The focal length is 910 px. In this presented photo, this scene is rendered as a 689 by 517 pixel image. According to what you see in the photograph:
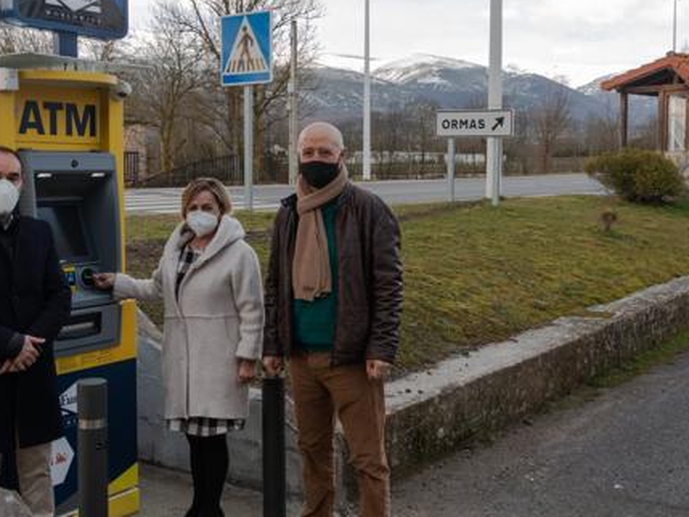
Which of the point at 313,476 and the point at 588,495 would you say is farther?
the point at 588,495

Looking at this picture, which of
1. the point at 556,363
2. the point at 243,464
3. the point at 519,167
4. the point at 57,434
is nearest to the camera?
the point at 57,434

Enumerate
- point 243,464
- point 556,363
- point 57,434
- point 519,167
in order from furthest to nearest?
point 519,167 > point 556,363 > point 243,464 > point 57,434

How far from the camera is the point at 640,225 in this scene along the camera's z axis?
14.5 meters

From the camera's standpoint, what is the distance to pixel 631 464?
18.2ft

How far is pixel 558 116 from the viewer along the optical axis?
195ft

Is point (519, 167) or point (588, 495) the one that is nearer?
point (588, 495)

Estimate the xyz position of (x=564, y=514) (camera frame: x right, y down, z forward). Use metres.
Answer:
(1.13, 1.32, 4.78)

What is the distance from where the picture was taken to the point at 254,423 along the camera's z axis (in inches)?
193

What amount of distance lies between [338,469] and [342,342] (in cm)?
111

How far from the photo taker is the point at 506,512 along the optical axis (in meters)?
4.79

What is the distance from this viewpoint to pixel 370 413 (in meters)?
3.91

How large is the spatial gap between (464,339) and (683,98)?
15281 millimetres

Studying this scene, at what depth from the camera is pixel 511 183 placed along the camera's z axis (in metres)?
35.5

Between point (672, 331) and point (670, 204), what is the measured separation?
9257 millimetres

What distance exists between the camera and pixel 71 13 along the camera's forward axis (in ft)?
15.3

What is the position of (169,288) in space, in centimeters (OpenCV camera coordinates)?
(-82, 14, 425)

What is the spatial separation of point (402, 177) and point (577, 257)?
33.4m

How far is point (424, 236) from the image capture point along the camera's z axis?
10721 millimetres

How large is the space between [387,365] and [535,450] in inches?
92.9

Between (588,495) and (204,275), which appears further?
(588,495)

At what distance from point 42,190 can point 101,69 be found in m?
0.78

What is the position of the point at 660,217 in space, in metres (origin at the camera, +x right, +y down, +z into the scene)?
(5.43, -0.71, 15.88)
